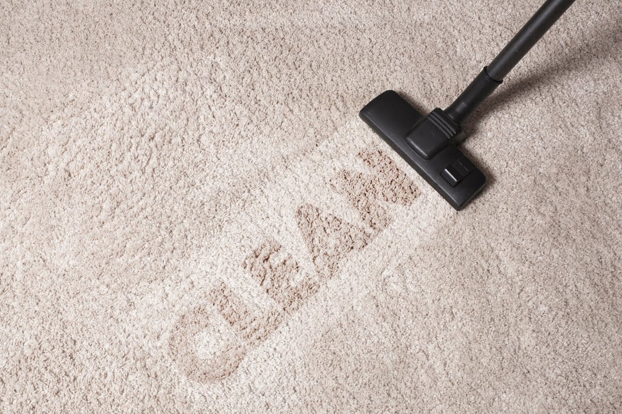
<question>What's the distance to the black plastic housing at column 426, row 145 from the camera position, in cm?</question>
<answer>Roughly 120.1 centimeters.</answer>
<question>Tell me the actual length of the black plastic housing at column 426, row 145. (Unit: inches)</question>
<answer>Best guess, 10.2 inches.</answer>
